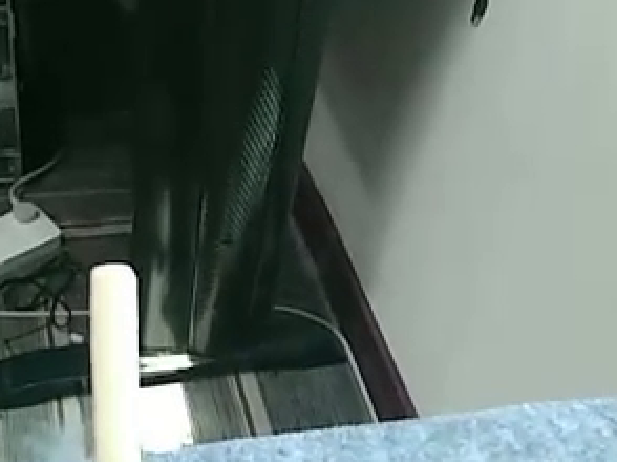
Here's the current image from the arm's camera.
> As seen in the photo, which lies farther from the camera: the held chopstick seen at <112, 374> or the spot at pixel <452, 204>?
the spot at pixel <452, 204>
> As seen in the photo, which lies farther from the camera: the spot at pixel <219, 38> or the spot at pixel <393, 244>?
the spot at pixel <393, 244>
> As seen in the photo, which lies farther from the camera: the spot at pixel <265, 211> or the spot at pixel <299, 24>?
the spot at pixel <265, 211>
